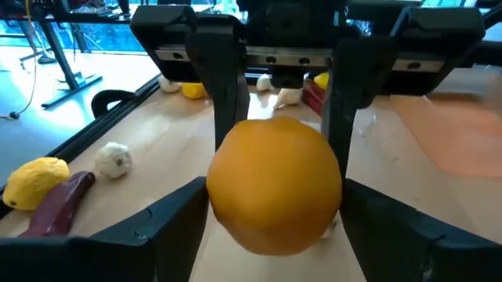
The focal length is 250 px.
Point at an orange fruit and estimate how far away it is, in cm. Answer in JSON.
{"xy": [274, 181], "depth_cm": 8.7}
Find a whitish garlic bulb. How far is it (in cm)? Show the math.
Location: (112, 157)
Endpoints: (105, 145), (120, 175)
Apparent span = sqrt((120 - 105)^2 + (175 - 145)^2) = 34 px
True span ≈ 4.4 cm
Depth = focal length * true span / apparent span = 250 * 4.4 / 34 = 32.4 cm
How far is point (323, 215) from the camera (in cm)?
9.2
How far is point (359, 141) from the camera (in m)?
0.406
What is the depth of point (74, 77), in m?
2.658
